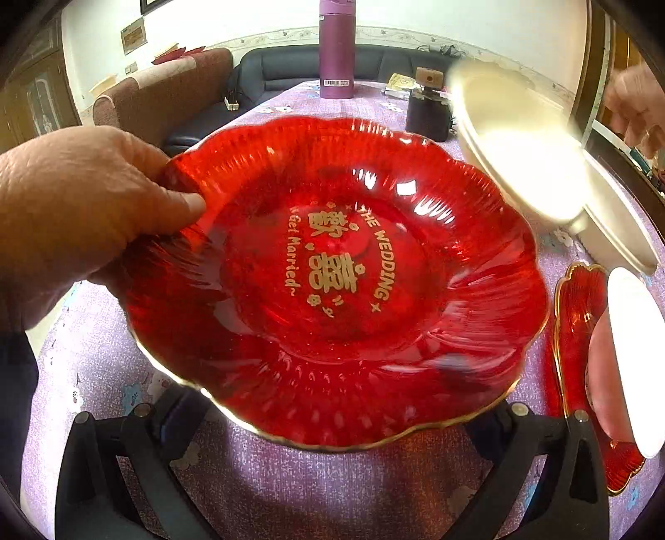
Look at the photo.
nearer of the spot at x=314, y=203 and the spot at x=257, y=494 = spot at x=257, y=494
the spot at x=240, y=471 z distance from camera (cm) = 8
d(the spot at x=240, y=471, the spot at x=185, y=331) (cm) = 6
